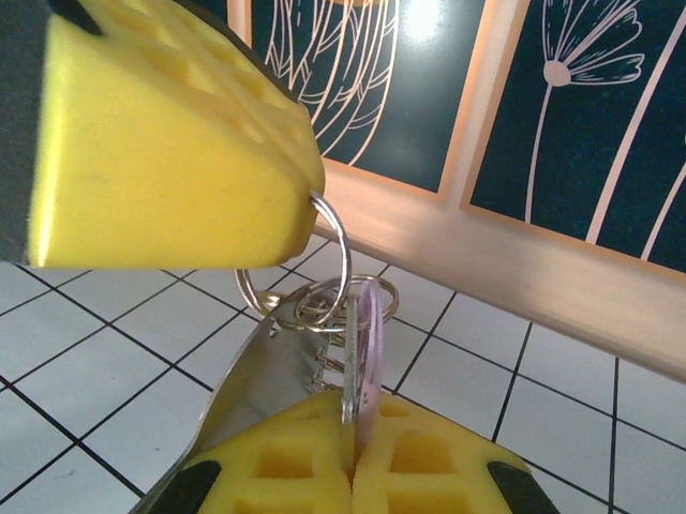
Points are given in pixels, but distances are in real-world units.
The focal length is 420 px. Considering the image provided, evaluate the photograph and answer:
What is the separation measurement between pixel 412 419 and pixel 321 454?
20 millimetres

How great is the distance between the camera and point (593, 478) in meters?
0.366

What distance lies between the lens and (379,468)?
0.061m

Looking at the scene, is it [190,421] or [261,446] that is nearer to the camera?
[261,446]

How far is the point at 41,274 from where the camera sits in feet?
1.682

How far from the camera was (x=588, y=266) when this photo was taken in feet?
1.624

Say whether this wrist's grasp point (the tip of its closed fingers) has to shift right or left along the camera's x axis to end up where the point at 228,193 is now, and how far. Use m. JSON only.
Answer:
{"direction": "left", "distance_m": 0.018}

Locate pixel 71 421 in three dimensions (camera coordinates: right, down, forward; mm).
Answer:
(-234, 138, 362)

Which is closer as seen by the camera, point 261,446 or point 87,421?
point 261,446

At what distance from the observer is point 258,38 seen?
1.903 ft

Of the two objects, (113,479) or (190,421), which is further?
(190,421)

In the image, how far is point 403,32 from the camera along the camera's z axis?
0.483 meters

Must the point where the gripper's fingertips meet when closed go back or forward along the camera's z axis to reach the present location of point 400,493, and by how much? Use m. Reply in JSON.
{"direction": "back", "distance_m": 0.037}

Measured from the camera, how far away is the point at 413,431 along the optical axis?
0.236 ft

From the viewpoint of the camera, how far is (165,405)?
1.259 feet

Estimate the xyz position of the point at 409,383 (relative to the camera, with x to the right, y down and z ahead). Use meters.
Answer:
(0.069, 0.125, 0.432)

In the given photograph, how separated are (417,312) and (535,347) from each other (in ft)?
0.467

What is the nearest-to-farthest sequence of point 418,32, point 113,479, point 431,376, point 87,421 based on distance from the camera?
point 113,479
point 87,421
point 431,376
point 418,32

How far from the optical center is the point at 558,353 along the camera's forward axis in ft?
1.603

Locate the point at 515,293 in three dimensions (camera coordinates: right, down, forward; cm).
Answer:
(22.7, 4.3, 55.7)

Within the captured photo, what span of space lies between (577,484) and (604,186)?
298mm

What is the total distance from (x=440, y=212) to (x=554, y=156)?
15.2 cm

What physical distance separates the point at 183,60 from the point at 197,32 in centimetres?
2.6

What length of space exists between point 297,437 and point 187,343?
16.21 inches

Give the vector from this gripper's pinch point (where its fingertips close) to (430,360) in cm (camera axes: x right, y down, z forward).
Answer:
(9.3, 7.3, 36.8)

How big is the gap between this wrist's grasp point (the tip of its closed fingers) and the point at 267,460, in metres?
0.028

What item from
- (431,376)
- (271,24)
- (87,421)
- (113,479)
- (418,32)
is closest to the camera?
(113,479)
